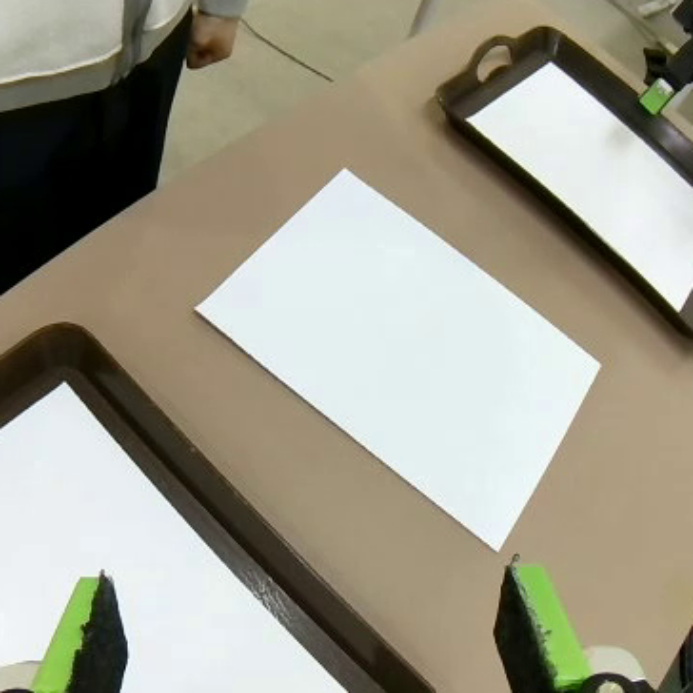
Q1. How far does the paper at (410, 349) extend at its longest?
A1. 29.5 centimeters.

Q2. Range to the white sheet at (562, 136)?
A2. 70.3 centimeters.

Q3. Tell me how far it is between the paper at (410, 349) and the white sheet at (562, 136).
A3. 35.8 centimeters.

